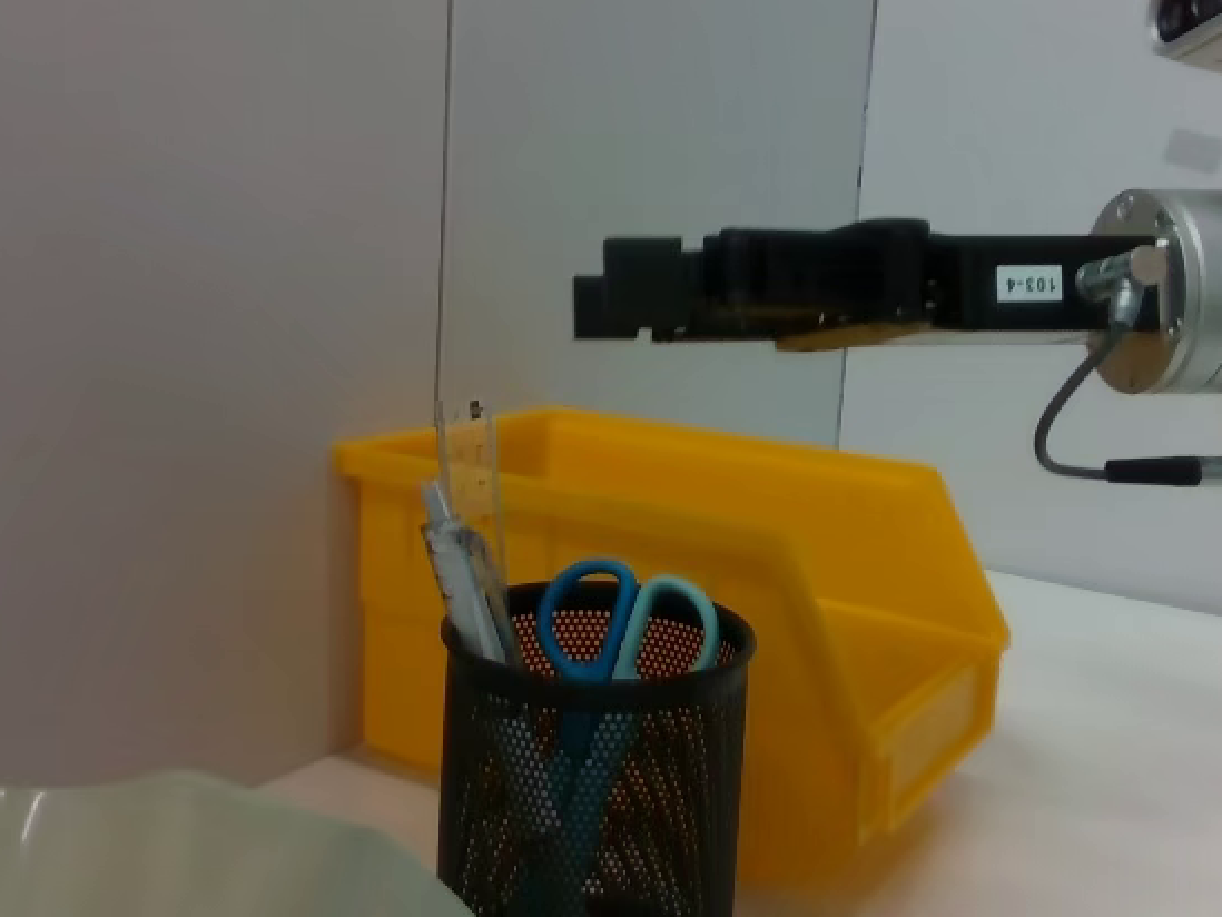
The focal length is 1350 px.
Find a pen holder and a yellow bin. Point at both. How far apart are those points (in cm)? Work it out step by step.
Pen holder: pixel (588, 793), depth: about 32.8 cm
Yellow bin: pixel (840, 550), depth: about 53.9 cm
Offset across the image: about 9.6 cm
Depth offset = 53.9 - 32.8 = 21.1 cm
Distance = sqrt(offset across the image^2 + depth offset^2) = sqrt(9.6^2 + 21.1^2) = 23.2 cm
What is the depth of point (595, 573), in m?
0.388
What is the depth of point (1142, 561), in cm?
81.3
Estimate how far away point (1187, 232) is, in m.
0.366
